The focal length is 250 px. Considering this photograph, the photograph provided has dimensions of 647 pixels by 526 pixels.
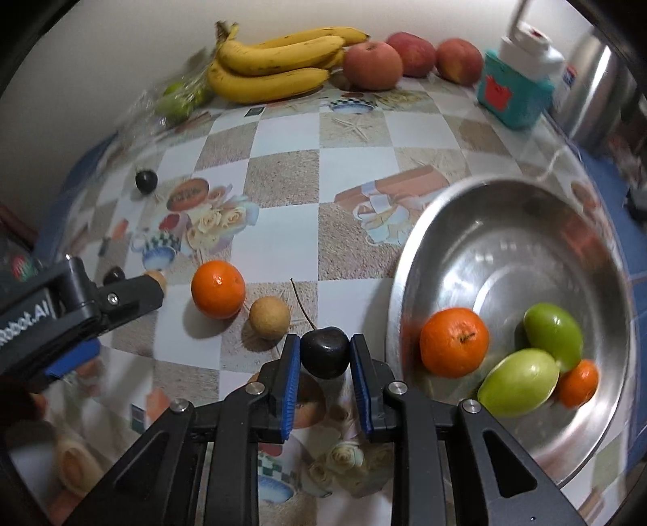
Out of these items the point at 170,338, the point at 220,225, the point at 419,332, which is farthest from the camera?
the point at 220,225

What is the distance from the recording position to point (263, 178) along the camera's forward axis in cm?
19.9

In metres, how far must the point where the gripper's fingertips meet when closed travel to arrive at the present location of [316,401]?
0.038

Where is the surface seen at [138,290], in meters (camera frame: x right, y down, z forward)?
(-0.084, 0.006, 0.090)

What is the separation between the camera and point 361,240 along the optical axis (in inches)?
6.57

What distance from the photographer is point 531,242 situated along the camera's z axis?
147mm

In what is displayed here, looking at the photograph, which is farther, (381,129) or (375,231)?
(381,129)

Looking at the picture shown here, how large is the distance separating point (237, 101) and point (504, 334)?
0.372 meters

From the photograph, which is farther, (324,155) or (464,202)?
(324,155)

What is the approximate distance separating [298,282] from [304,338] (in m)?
0.047

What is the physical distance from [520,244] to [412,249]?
0.111 m

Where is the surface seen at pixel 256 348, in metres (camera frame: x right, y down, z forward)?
(-0.042, 0.045, 0.152)

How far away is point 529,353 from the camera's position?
99 mm

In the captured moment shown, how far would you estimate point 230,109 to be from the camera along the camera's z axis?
255mm

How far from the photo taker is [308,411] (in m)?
0.134

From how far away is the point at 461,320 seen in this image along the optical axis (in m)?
0.111

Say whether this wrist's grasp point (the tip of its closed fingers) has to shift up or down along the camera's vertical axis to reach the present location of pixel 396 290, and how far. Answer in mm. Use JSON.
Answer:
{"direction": "up", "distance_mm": 31}

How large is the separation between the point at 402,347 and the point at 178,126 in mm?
391

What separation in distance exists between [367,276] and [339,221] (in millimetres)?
46

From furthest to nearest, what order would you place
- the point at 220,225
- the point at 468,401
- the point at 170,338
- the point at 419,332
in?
the point at 220,225
the point at 170,338
the point at 419,332
the point at 468,401

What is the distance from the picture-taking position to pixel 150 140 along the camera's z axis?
0.897 ft

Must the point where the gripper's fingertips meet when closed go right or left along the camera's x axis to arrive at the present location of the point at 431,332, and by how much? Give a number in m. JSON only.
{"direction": "right", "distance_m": 0.055}

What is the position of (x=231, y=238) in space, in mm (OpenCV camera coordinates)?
(-71, -31, 182)

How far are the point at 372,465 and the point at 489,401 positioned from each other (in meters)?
0.078

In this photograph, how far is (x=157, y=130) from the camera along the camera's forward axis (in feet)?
0.927

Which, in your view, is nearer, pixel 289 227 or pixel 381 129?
pixel 289 227

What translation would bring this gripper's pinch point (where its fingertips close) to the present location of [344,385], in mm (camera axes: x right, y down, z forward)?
(12, 27, 8)
